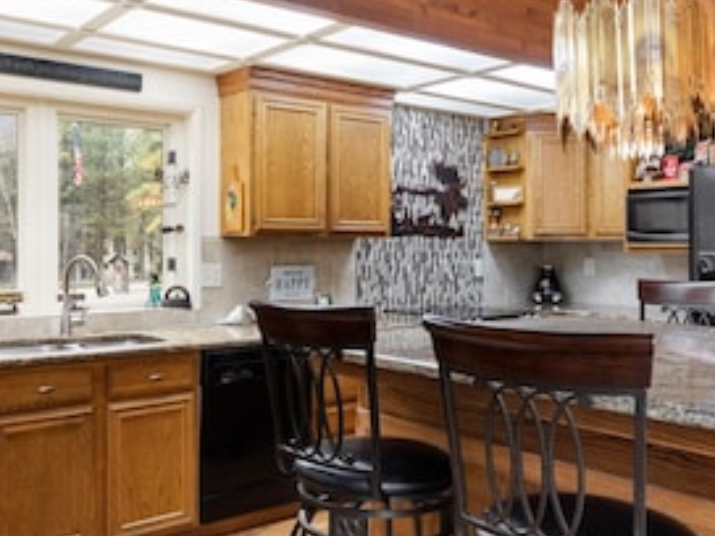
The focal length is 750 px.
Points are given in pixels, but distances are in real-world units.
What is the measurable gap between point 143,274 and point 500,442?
2548 millimetres

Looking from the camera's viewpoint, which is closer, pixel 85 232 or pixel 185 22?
pixel 185 22

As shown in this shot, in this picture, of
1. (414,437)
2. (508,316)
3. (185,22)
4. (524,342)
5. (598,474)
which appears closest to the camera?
(524,342)

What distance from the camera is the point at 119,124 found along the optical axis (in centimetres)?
390

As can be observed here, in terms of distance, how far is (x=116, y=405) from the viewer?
3121 mm

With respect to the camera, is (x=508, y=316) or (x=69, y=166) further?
(x=508, y=316)

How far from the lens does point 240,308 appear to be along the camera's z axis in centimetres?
418

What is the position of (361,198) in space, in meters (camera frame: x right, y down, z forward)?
(0.01, -0.41, 4.36)

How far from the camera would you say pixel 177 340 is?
3485mm

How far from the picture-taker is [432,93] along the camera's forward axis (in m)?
4.54

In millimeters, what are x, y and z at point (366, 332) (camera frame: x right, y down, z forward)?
(15, 151, 1772)

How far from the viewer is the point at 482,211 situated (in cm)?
561

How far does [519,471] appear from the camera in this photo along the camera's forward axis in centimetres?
144

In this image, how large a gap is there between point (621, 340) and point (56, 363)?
2.35 m

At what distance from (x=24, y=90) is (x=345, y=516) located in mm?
2653

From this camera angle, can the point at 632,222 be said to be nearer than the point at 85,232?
No

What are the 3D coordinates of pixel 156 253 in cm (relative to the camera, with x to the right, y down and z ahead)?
(-114, -8, 411)

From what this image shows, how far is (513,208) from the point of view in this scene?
18.1ft

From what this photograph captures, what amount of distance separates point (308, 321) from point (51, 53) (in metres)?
2.41

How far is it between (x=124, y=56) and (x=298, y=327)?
232cm

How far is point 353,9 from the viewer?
272cm

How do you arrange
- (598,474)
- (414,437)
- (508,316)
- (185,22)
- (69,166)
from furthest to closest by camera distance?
(508,316), (69,166), (185,22), (414,437), (598,474)

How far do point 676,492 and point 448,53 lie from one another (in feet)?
7.73
